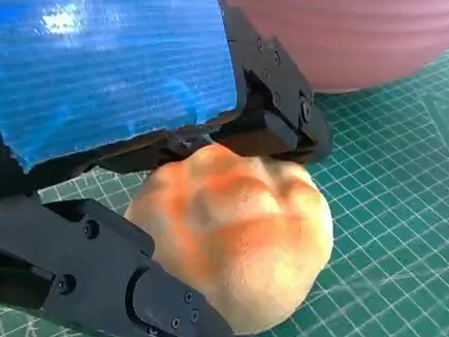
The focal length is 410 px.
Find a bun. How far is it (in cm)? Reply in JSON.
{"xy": [233, 231], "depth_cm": 12.5}
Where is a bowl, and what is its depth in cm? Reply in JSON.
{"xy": [362, 30], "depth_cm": 18.2}
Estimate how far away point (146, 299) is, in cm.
8.9
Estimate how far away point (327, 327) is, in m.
0.158
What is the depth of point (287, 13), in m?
0.183
